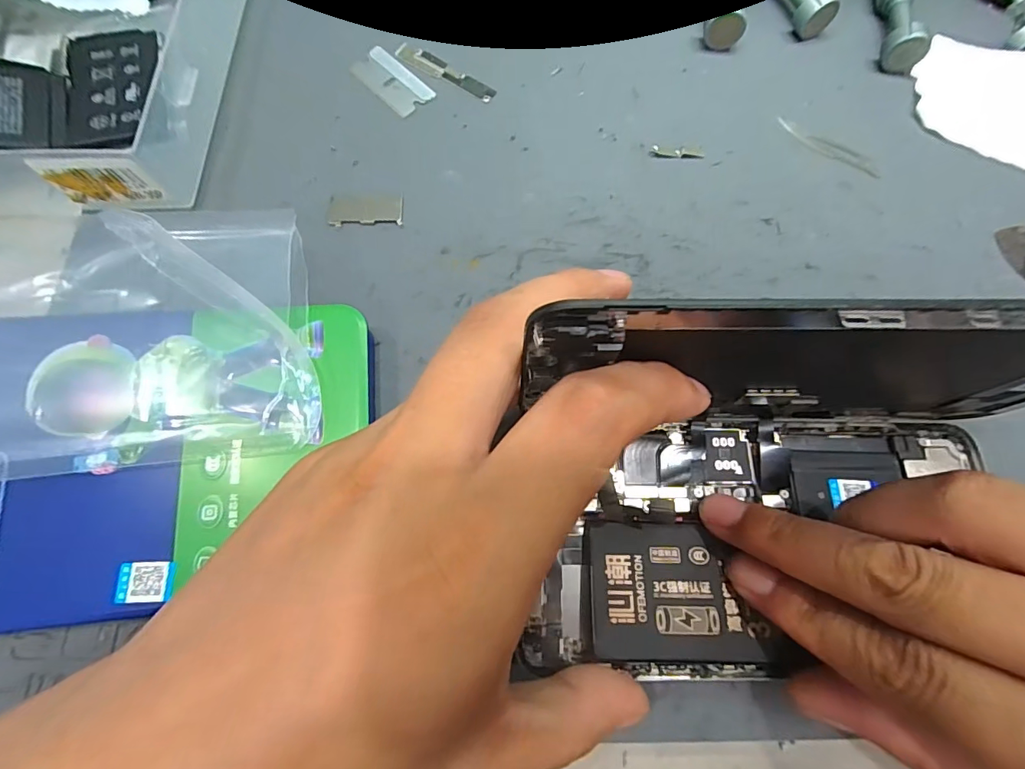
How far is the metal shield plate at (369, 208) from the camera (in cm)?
18.1
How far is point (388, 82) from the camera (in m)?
0.20
